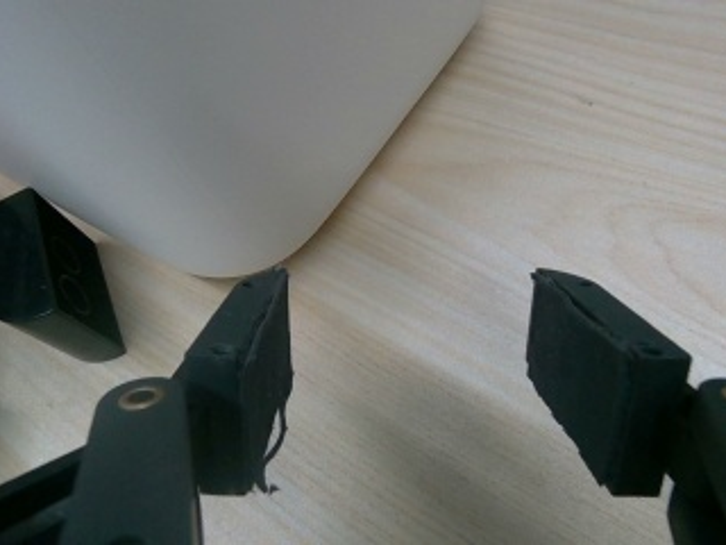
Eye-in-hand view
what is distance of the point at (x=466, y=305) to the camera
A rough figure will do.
14 cm

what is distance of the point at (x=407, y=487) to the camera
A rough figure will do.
12 cm

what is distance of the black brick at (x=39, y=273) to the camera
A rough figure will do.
13 cm

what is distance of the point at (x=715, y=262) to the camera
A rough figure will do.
14 cm

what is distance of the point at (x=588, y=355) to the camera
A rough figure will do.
8 cm

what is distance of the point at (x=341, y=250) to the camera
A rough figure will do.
16 cm

